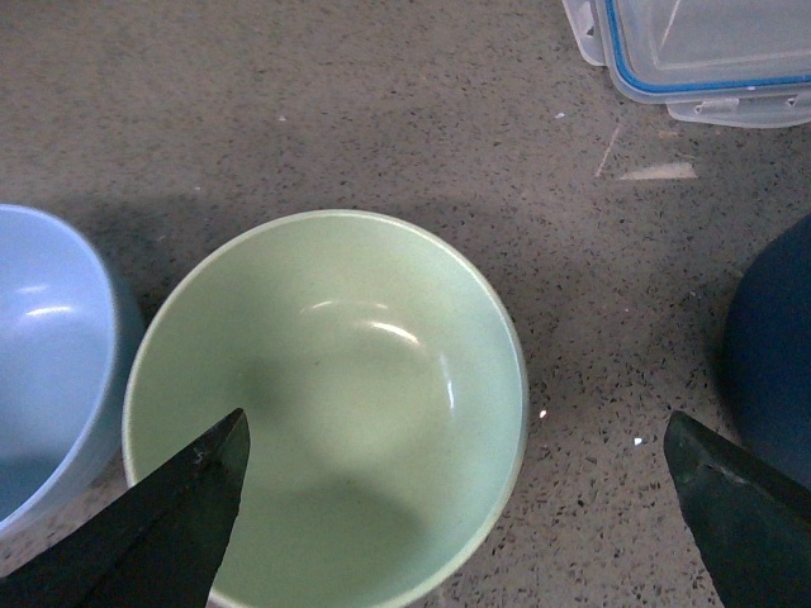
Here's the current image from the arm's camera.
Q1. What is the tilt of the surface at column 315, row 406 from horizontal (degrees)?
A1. 2

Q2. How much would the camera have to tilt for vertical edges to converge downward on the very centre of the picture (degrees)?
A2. 19

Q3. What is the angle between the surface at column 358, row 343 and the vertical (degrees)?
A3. 66

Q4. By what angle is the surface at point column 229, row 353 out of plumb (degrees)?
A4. 6

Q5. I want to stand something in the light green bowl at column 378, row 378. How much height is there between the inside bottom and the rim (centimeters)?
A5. 5.7

